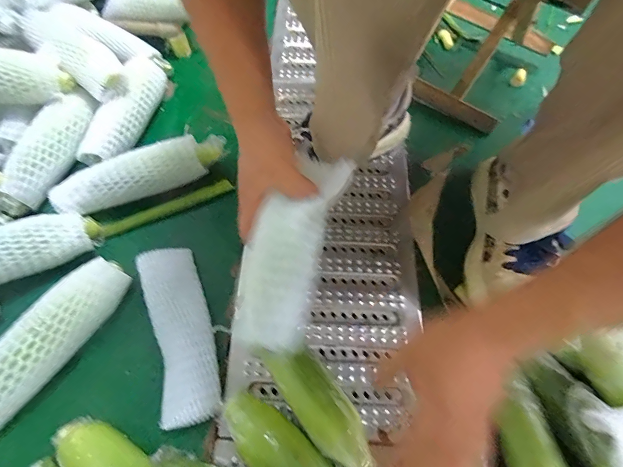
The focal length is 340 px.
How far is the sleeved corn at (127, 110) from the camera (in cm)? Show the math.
Edges: (153, 60), (89, 165)
Actual size ≈ 20.4 cm
Size in pixels = √((153 - 89)² + (165 - 60)²) = 123 px
Depth = focal length × actual size / size in pixels = 340 × 20.4 / 123 = 56.4 cm
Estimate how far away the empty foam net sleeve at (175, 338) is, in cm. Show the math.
Edges: (165, 248), (193, 425)
Actual size ≈ 22.1 cm
Size in pixels = √((193 - 165)² + (425 - 248)²) = 179 px
Depth = focal length × actual size / size in pixels = 340 × 22.1 / 179 = 42.0 cm
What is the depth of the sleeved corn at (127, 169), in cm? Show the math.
Edges: (48, 200), (224, 148)
Actual size ≈ 27.0 cm
Size in pixels = √((224 - 48)² + (200 - 148)²) = 184 px
Depth = focal length × actual size / size in pixels = 340 × 27.0 / 184 = 49.9 cm
